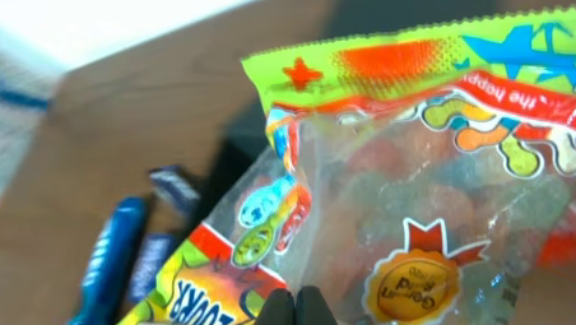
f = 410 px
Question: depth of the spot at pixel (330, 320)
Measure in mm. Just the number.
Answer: 78

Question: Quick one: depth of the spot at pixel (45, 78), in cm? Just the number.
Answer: 95.7

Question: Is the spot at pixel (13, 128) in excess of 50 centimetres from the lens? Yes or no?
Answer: yes

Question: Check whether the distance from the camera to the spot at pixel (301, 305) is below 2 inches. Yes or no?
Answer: no

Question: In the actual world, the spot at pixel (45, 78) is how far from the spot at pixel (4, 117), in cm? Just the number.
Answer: 12.7

